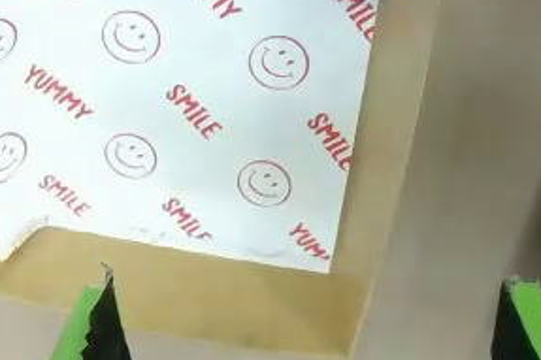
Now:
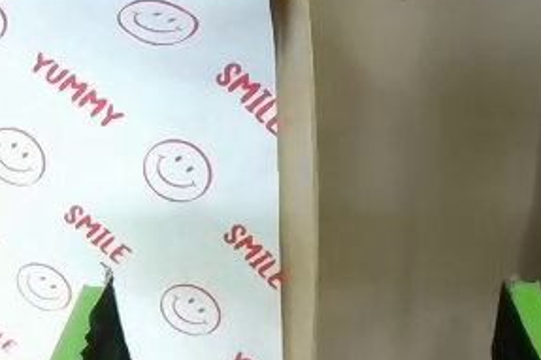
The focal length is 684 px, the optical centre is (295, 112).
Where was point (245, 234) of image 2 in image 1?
[327, 122]
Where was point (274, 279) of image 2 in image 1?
[344, 162]
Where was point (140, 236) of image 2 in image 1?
[233, 116]
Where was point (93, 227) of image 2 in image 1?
[191, 104]
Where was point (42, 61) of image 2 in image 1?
out of view
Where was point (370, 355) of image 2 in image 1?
[410, 235]
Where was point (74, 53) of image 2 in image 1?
out of view
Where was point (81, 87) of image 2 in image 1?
out of view
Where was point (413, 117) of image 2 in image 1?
[483, 41]
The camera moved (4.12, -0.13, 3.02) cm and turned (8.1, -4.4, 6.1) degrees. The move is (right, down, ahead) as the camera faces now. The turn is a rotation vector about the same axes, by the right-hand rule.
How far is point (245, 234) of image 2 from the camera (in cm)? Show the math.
In image 1: (327, 122)
Lens distortion: small
Corrected for the turn = (327, 122) rotated by (-8.1, 4.4, -6.1) degrees = (387, 213)
Parallax in x = 387 - 245 = 142 px
Pixels from centre = 387 - 295 = 92 px
Depth = (focal length * move right - pixels from centre * move ahead) / parallax = (684 * 4.12 - 92 * 3.02) / 142 = (2818.08 - 277.84) / 142 = 2540.24 / 142 = 17.9 cm
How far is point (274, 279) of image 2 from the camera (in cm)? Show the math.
In image 1: (344, 162)
Lens distortion: small
Corrected for the turn = (344, 162) rotated by (-8.1, 4.4, -6.1) degrees = (409, 253)
Parallax in x = 409 - 274 = 135 px
Pixels from centre = 409 - 295 = 114 px
Depth = (focal length * move right - pixels from centre * move ahead) / parallax = (684 * 4.12 - 114 * 3.02) / 135 = (2818.08 - 344.28) / 135 = 2473.8 / 135 = 18.3 cm
